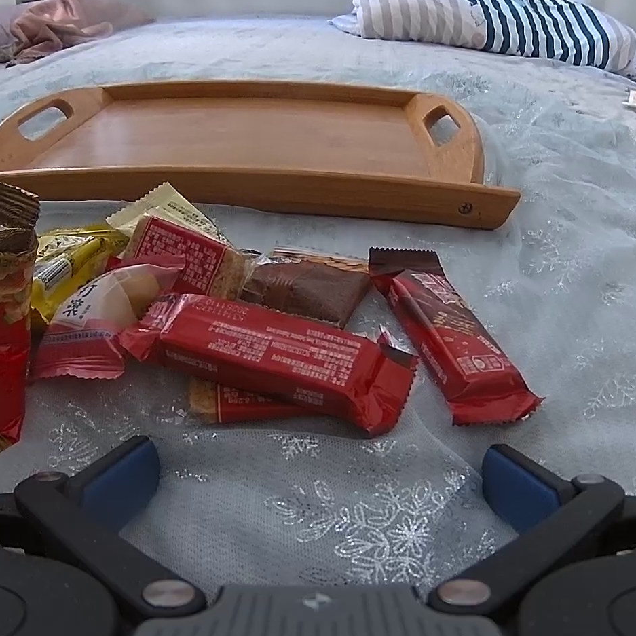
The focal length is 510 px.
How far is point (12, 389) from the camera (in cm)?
14.4
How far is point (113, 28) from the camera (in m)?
1.272
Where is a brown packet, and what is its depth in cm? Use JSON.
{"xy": [308, 291], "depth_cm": 18.7}
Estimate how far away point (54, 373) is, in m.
0.155
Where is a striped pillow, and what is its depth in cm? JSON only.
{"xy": [495, 20], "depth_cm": 106.0}
